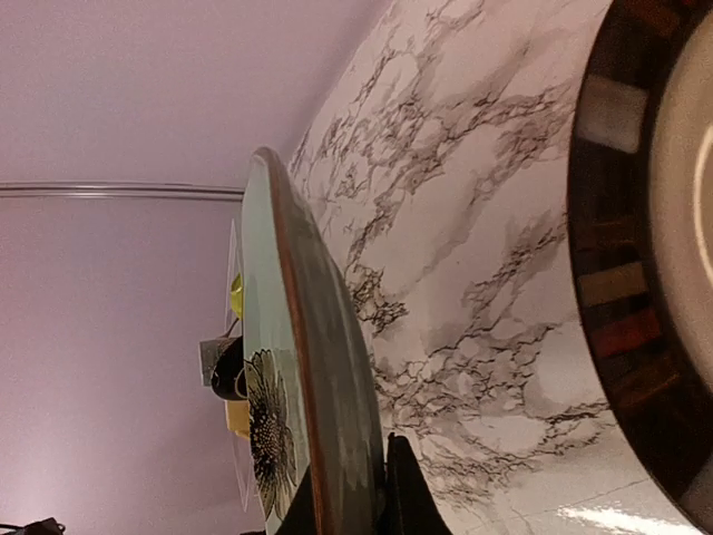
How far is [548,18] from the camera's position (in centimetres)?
17.1

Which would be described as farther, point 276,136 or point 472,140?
point 276,136

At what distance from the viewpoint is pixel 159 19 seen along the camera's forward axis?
1.170 feet

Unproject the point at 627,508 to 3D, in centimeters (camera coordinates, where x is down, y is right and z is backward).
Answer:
(11.6, 13.3, -12.2)

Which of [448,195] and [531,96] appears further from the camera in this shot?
[448,195]

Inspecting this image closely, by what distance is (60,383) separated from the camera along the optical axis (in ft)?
2.14

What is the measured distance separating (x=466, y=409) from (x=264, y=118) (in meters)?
0.55

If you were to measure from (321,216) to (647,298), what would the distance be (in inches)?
18.10

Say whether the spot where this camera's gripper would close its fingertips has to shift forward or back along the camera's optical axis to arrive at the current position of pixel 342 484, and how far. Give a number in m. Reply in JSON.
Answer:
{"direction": "back", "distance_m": 0.031}

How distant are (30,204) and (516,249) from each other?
1007 mm

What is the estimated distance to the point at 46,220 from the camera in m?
0.72

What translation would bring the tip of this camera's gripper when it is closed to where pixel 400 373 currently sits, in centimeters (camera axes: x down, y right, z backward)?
(4.5, 4.6, -23.8)

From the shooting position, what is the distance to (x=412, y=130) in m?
0.32

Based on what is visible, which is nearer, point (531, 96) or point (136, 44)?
point (531, 96)

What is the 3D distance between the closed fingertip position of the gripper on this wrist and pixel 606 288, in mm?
107

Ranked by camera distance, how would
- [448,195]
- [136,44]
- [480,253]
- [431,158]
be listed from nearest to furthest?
[480,253]
[448,195]
[431,158]
[136,44]

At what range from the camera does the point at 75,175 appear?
0.72m

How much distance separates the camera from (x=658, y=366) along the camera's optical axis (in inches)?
3.91

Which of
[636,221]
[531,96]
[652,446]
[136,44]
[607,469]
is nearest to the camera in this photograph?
[652,446]

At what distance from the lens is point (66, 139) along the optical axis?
1.869 feet

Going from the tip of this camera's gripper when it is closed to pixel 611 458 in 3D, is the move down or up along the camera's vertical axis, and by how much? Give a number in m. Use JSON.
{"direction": "down", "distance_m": 0.042}

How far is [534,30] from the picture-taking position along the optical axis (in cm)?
18.3

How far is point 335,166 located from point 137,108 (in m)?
0.35

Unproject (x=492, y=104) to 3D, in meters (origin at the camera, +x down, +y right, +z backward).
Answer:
(-0.105, 0.095, -0.224)

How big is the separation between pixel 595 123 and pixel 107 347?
35.29 inches

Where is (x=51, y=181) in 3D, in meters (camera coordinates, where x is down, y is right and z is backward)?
(-0.201, -0.711, -0.721)

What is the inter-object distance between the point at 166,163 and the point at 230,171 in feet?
0.47
